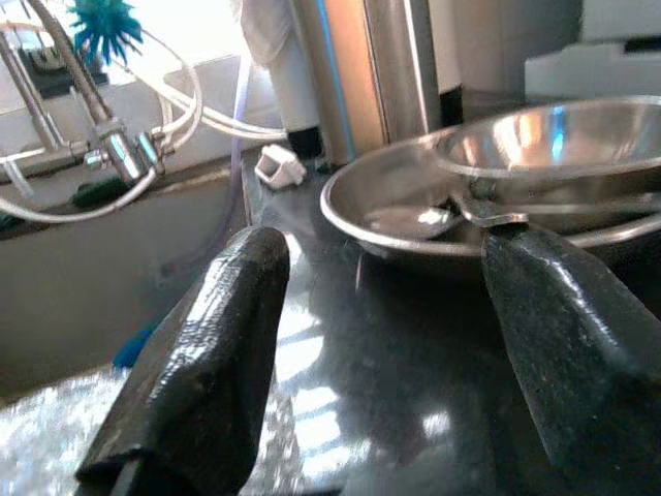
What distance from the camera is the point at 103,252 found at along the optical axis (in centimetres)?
51.3

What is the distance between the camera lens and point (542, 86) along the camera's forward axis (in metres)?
0.511

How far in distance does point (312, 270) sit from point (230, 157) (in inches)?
13.56

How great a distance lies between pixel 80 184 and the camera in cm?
51.6

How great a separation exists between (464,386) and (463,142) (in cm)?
14.5

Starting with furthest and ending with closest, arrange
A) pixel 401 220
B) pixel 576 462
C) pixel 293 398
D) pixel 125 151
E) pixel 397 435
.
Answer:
1. pixel 125 151
2. pixel 401 220
3. pixel 293 398
4. pixel 397 435
5. pixel 576 462

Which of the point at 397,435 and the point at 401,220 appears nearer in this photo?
the point at 397,435

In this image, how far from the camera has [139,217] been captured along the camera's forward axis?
0.509 meters

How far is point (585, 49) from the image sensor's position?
443 millimetres

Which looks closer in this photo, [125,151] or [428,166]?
[428,166]

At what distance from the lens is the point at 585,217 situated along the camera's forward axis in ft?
0.562

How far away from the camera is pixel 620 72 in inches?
16.21

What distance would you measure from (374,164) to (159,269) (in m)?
0.378

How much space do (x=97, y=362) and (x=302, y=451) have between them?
552mm

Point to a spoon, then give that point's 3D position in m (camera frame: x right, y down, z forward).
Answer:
[413,219], at (0.044, -0.011, 0.220)

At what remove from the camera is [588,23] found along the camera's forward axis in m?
0.437

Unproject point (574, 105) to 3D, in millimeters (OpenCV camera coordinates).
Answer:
(133, -73, 224)

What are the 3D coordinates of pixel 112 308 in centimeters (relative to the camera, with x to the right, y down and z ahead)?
(-29.0, 9.0, 54.4)
